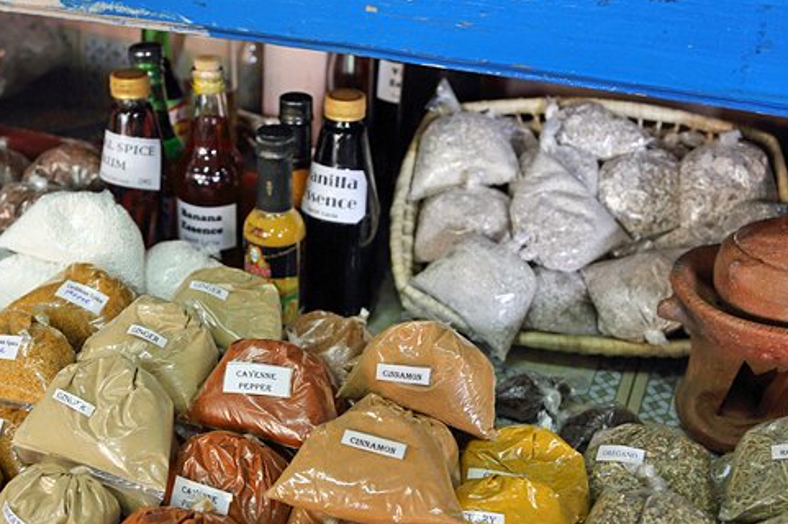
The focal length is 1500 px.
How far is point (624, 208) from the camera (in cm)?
147.9
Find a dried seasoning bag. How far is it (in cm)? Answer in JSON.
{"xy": [372, 470], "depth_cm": 111.0}
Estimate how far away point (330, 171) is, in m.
1.417
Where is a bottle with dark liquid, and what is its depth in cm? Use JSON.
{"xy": [339, 210], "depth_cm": 143.6}
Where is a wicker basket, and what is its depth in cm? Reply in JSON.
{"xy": [534, 121], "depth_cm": 160.9}
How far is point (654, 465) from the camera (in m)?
1.183
